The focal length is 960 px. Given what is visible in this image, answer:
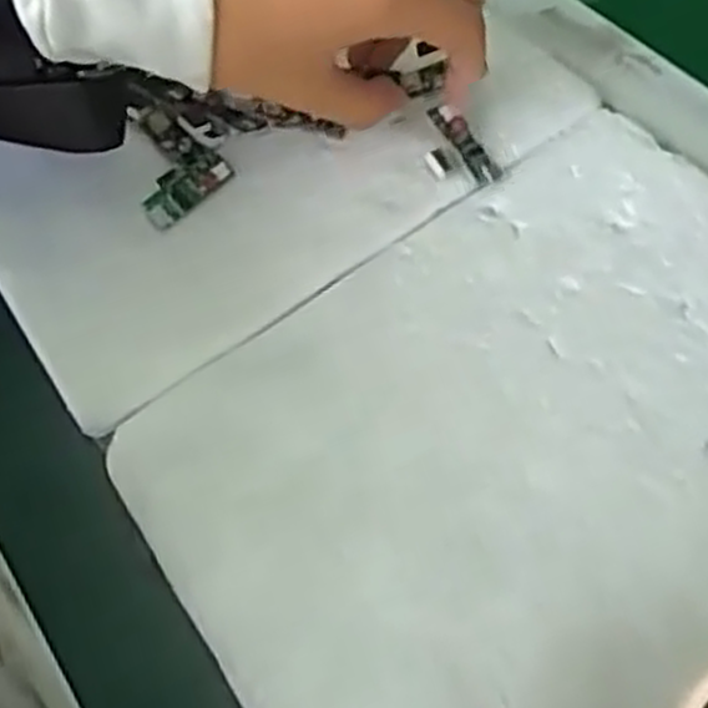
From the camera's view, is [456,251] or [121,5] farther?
[456,251]

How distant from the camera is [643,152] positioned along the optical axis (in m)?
0.388

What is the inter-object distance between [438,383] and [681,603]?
104 millimetres

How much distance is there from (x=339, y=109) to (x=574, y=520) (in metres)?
0.173

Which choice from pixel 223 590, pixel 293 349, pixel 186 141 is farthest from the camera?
pixel 186 141

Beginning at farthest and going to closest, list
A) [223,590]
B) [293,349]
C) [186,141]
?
[186,141] > [293,349] > [223,590]

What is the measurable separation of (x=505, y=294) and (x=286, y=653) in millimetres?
143

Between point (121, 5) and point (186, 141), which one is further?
point (186, 141)

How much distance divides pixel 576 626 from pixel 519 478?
0.048 m

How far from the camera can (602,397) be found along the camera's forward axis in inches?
13.26

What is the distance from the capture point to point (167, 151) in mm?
405

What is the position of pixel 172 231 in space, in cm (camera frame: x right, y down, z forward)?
(-7.2, -4.9, 38.5)

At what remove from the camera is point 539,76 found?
1.361 feet

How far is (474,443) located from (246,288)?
10.5 centimetres

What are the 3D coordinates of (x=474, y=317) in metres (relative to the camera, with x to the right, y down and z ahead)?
(0.045, -0.014, 0.358)

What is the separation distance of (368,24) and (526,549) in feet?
0.597

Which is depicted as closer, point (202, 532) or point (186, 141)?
point (202, 532)

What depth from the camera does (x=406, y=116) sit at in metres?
0.408

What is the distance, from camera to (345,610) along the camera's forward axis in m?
0.314

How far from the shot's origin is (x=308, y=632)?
313mm

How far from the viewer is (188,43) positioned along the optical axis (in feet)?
1.029

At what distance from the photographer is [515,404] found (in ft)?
1.116

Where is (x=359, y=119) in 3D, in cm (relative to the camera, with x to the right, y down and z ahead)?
(0.2, -9.4, 37.9)
